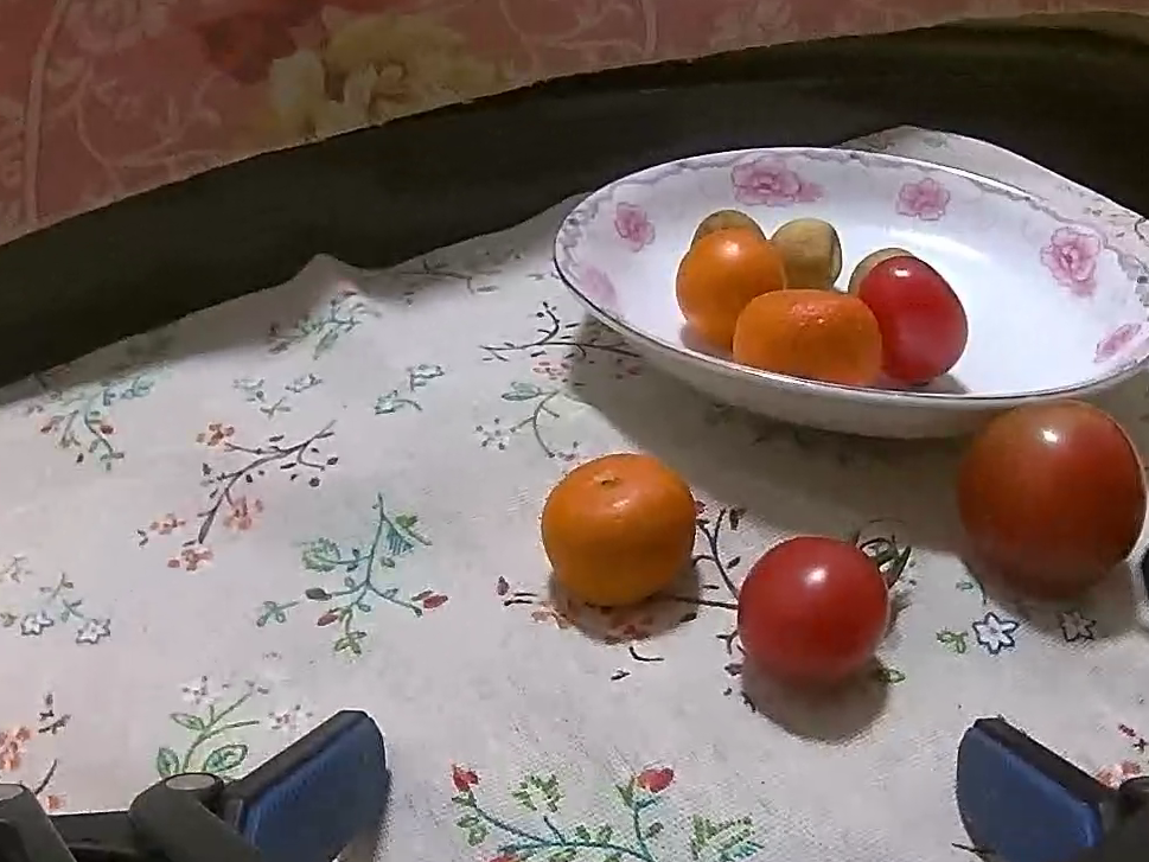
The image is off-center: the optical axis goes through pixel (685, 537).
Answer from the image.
<question>Estimate the camera-relative 3D coordinates of the tangerine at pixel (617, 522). Units: millimeters. Axes: x forward, y left, z up.</question>
<answer>[172, 14, 2]</answer>
